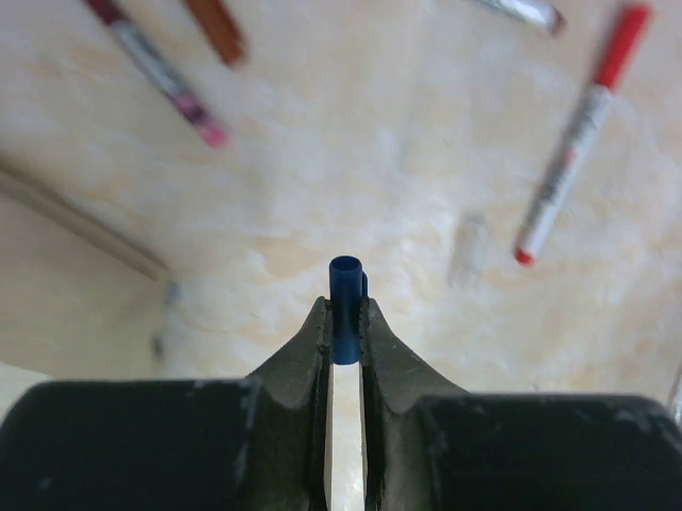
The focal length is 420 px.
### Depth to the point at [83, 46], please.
It's roughly 7.0 in from the lens.

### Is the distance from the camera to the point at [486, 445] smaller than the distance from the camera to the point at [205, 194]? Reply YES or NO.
YES

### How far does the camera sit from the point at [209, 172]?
That's 8.1 in.

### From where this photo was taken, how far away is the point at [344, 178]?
I'd estimate 8.5 in.

